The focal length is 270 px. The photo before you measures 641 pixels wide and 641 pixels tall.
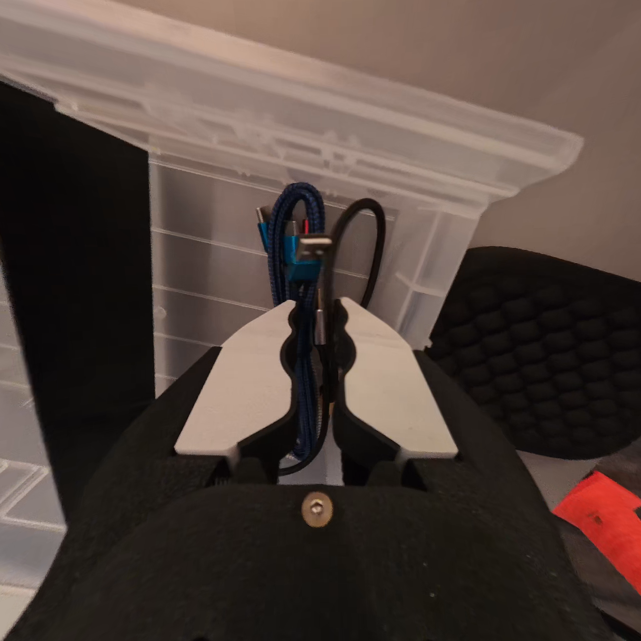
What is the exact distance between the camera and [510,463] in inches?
2.41

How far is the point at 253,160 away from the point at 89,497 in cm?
12.5

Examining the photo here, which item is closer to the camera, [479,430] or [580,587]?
[580,587]

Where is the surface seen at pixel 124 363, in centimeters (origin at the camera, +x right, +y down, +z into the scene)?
(-10.9, 2.4, 14.9)

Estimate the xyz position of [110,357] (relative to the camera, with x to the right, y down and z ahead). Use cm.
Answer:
(-10.7, 1.9, 13.7)

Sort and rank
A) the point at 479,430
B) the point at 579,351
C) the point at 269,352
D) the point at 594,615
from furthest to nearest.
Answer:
the point at 579,351 > the point at 269,352 > the point at 479,430 > the point at 594,615

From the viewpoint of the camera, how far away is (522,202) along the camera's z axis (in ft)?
0.47

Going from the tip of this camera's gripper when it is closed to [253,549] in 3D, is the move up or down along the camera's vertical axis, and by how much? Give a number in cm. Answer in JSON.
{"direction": "down", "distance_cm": 4.6}

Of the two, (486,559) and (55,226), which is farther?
(55,226)

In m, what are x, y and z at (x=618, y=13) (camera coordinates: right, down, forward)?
(0.125, -0.129, 0.113)

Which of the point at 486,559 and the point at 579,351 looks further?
the point at 579,351

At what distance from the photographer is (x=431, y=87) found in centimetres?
12.6

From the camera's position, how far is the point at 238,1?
0.381 ft

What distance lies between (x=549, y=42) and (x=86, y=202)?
20.6cm

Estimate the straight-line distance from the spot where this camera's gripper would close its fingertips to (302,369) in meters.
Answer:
0.04

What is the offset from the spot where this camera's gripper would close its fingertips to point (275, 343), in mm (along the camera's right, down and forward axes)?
(-15, 17, -47)

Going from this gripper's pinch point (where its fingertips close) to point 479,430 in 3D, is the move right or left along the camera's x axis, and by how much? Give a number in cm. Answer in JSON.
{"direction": "right", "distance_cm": 4.1}

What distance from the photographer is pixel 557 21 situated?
0.377 ft

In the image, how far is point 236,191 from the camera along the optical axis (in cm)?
14.5

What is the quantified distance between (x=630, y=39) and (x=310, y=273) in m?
0.17

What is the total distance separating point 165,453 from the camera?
62 millimetres

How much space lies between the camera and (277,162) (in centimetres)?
9.7

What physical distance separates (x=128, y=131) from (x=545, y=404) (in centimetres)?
26.0

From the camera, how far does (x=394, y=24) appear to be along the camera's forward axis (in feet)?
0.39

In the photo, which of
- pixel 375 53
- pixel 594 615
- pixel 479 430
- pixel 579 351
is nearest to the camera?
pixel 594 615

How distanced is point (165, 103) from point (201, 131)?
0.052 feet
